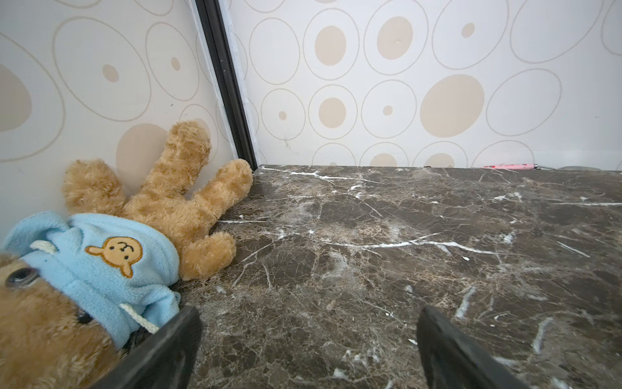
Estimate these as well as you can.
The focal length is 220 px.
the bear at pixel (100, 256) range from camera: 0.179 m
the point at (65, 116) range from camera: 0.226 m
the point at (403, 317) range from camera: 0.204 m
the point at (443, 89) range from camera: 0.397 m
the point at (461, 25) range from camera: 0.349 m
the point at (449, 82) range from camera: 0.390 m
